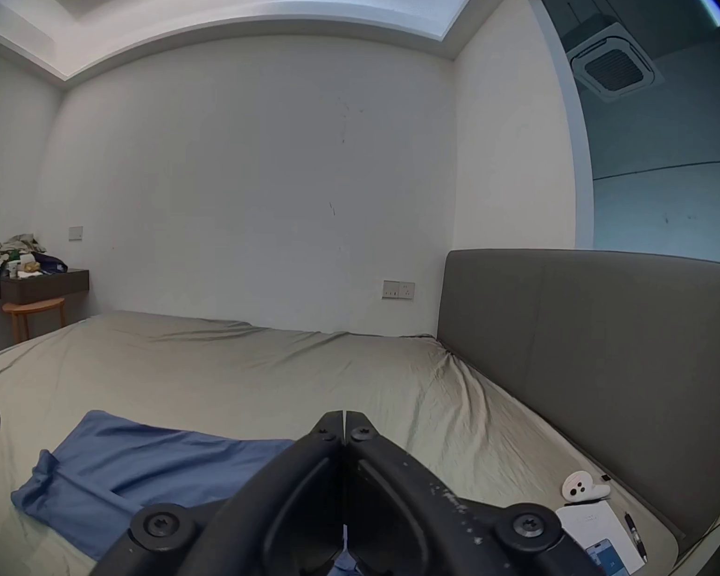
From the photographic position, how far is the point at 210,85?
3.709 feet

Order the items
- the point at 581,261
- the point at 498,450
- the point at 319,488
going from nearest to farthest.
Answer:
the point at 319,488 → the point at 498,450 → the point at 581,261

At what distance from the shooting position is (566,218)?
0.650 metres

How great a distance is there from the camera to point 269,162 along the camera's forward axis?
125.4 cm

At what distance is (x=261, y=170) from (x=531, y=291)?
4.399 ft

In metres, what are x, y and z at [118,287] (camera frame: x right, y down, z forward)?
(-1.487, -0.021, 1.185)

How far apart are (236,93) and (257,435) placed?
1.687 meters

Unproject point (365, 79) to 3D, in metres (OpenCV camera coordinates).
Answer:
(0.042, -1.239, 1.262)

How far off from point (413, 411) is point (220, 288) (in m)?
1.139

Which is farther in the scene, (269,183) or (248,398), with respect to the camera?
(269,183)

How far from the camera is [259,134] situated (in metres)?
1.226

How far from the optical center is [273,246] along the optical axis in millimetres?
1310

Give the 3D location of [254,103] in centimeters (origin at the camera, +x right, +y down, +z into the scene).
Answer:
(-58.5, -105.6, 119.5)

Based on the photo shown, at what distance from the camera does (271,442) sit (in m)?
0.444

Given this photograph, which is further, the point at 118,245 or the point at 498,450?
the point at 118,245

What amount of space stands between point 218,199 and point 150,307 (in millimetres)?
751

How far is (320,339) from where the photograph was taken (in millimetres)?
1241

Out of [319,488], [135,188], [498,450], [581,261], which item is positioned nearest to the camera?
[319,488]

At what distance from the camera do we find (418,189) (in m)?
1.375

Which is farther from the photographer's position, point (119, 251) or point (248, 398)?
point (119, 251)

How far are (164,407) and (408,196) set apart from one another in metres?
1.405

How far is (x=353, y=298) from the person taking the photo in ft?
4.580

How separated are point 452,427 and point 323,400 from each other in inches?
14.26
